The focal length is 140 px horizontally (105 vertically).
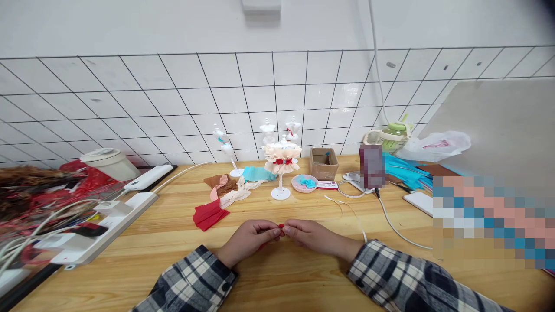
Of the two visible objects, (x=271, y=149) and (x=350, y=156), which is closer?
(x=271, y=149)

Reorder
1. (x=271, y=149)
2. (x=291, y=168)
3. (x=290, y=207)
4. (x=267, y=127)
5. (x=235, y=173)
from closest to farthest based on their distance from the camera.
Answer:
(x=271, y=149)
(x=291, y=168)
(x=290, y=207)
(x=267, y=127)
(x=235, y=173)

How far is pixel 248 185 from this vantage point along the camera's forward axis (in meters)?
0.475

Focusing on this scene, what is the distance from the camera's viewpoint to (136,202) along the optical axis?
15.74 inches

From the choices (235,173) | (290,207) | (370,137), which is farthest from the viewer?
(370,137)

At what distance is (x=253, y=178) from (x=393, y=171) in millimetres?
520

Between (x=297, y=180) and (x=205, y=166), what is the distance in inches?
17.02

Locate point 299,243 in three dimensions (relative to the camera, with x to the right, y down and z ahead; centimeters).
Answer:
(3.4, 22.5, 26.8)

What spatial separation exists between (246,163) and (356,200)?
1.561 ft

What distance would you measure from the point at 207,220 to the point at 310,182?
333mm

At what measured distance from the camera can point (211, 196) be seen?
17.02 inches

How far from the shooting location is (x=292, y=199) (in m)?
0.424

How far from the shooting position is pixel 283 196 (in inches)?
17.10

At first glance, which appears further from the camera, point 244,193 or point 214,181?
point 214,181

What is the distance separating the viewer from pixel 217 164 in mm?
638

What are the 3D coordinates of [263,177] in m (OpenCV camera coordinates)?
(-0.073, 0.096, 0.515)

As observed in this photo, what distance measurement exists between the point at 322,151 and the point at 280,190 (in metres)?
0.277

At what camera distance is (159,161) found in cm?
61.3

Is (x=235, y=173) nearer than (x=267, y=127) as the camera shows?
No

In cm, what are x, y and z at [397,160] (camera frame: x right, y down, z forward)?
(45.3, 1.5, 53.2)

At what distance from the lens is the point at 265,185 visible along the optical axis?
1.587ft

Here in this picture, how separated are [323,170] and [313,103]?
31.4 centimetres

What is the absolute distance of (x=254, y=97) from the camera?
1.481 ft
